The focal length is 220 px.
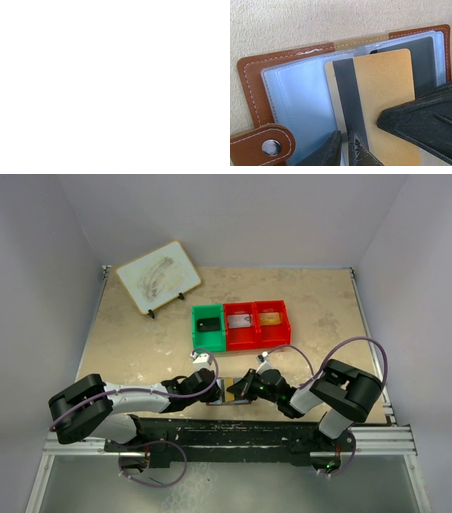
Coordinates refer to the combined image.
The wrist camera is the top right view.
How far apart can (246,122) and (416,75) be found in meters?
0.117

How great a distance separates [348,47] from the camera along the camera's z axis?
0.489 feet

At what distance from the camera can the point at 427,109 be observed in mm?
132

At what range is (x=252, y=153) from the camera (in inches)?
4.50

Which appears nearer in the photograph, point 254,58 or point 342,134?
point 254,58

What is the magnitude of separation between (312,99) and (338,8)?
0.060 metres

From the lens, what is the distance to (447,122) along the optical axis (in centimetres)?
13.0

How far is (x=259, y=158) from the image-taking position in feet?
0.375

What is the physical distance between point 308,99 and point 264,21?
5.1 cm

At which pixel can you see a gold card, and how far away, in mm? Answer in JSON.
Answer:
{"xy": [385, 103], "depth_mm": 145}

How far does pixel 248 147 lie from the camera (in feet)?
0.376

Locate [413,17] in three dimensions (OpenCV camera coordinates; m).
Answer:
(0.056, -0.050, 0.169)

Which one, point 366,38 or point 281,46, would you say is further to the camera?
point 366,38

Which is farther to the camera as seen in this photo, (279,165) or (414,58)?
(414,58)

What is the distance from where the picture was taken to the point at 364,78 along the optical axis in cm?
14.1

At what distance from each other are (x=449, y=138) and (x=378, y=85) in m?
0.057

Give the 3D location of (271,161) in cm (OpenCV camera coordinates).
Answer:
(-3.7, 4.1, 11.5)

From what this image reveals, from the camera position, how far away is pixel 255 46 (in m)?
0.127
